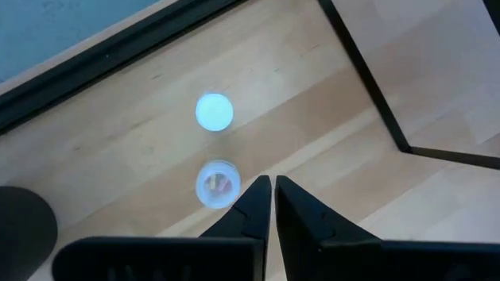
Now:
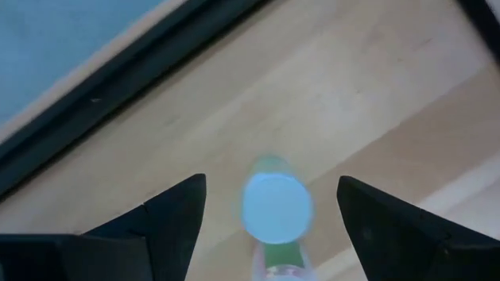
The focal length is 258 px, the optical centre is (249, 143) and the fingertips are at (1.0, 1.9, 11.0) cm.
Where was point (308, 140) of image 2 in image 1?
[244, 97]
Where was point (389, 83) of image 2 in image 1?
[293, 68]
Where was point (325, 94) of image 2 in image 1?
[256, 70]
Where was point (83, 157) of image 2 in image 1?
[89, 96]
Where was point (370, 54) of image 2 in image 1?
[283, 50]
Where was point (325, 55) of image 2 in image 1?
[258, 47]
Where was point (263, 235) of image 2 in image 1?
[208, 125]
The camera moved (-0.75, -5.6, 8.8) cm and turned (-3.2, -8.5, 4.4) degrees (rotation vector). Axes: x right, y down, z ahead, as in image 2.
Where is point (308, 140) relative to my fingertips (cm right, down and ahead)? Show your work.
Match in image 1: (244, 97)
Lens distortion: small
Corrected for the turn = (244, 97) rotated by (3.2, 8.5, -4.4) degrees = (278, 81)
Parallax in y = 81 - 140 = -59 px
Pixels from centre = 81 - 143 = -62 px
Depth = (focal length * move down - pixels from centre * move ahead) / parallax = (258 * (-5.6) - (-62) * 8.8) / (-59) = (-1444.8 - (-545.6)) / (-59) = -899.2 / (-59) = 15.2 cm
Right of the camera = (x - centre x) * depth / focal length = (308 - 249) * 15.2 / 258 = 3.5 cm
Down from the camera = (y - centre y) * depth / focal length = (140 - 143) * 15.2 / 258 = -0.2 cm
Offset = (right, down, depth) - fingertips = (3.5, -0.2, 15.2) - (1.0, 1.9, 11.0) = (2.5, -2.1, 4.2) cm
Between the fingers? no
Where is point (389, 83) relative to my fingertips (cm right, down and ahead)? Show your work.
Match in image 1: (293, 68)
Lens distortion: small
Corrected for the turn = (293, 68) rotated by (3.2, 8.5, -4.4) degrees = (328, 44)
Parallax in x = 328 - 389 = -61 px
Pixels from centre = 328 - 249 = 79 px
Depth = (focal length * move right - pixels from centre * move ahead) / parallax = (258 * (-0.75) - 79 * 8.8) / (-61) = (-193.5 - 695.2) / (-61) = -888.7 / (-61) = 14.6 cm
Right of the camera = (x - centre x) * depth / focal length = (389 - 249) * 14.6 / 258 = 7.9 cm
Down from the camera = (y - centre y) * depth / focal length = (83 - 143) * 14.6 / 258 = -3.4 cm
Offset = (right, down, depth) - fingertips = (7.9, -3.4, 14.6) - (1.0, 1.9, 11.0) = (6.9, -5.3, 3.6) cm
Between the fingers? no
